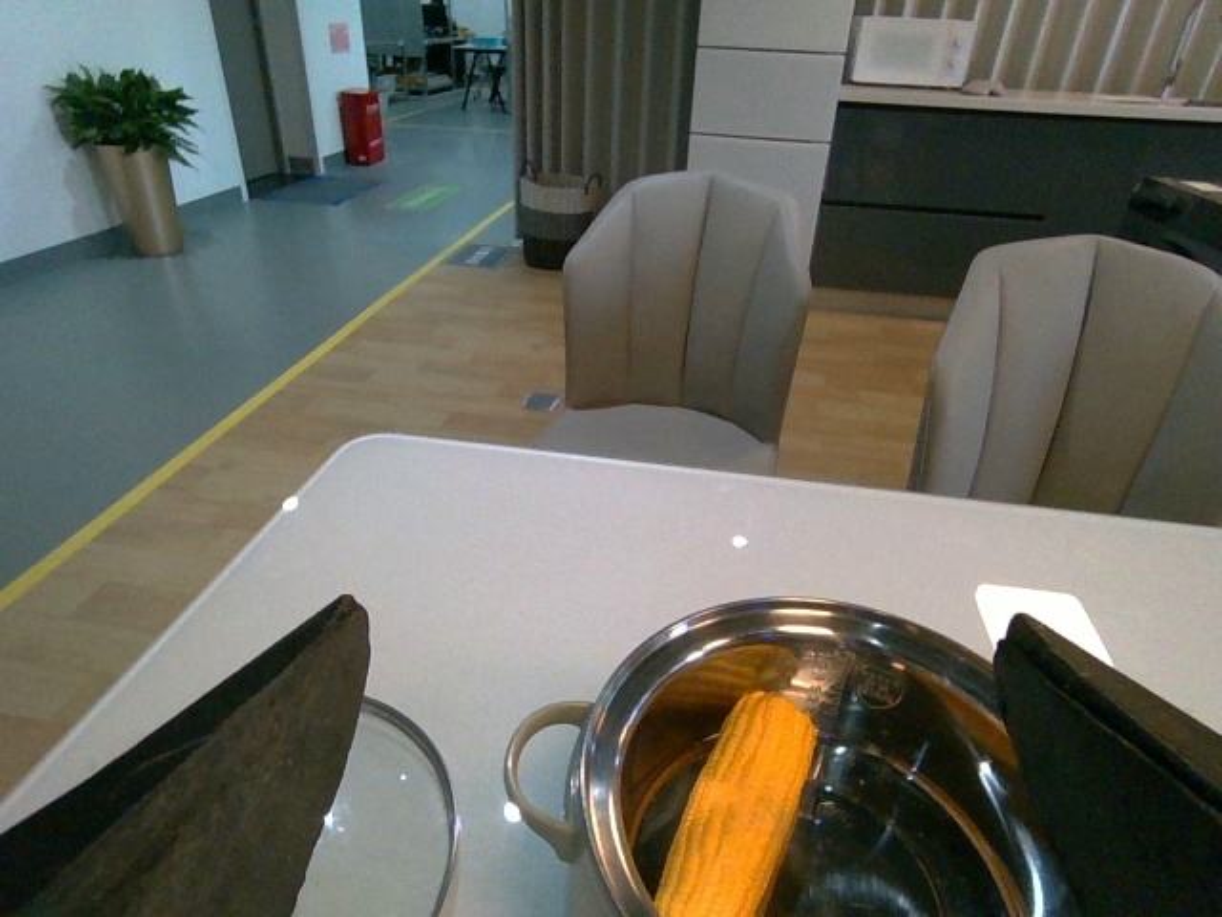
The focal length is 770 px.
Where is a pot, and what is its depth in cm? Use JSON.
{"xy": [841, 650], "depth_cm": 41.6}
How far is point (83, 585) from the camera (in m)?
1.732
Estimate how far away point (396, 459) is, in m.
0.827
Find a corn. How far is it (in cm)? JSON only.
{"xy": [741, 803], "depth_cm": 36.7}
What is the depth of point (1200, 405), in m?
1.005
